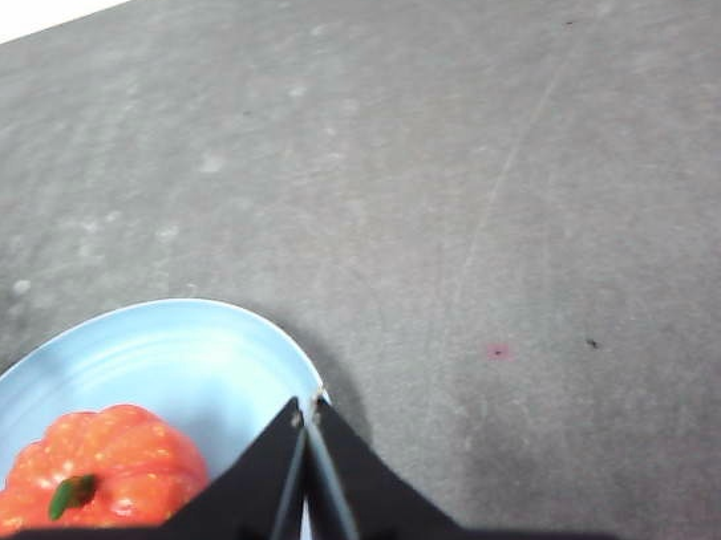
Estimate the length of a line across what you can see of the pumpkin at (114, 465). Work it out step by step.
Actual span ≈ 7.1 cm
Opposite edges: (6, 475), (203, 458)
Span in pixels = √((203 - 6)² + (475 - 458)²) = 198 px
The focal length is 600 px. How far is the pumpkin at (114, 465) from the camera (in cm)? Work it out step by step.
Distance from the camera = focal length × actual span / span in pixels = 600 × 7.1 / 198 = 21.5 cm
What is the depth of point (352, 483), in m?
0.09
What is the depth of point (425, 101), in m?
0.38
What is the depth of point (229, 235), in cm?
35.7
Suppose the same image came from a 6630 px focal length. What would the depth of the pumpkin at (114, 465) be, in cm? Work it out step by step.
Distance from the camera = focal length × actual span / span in pixels = 6630 × 7.1 / 198 = 237.7 cm
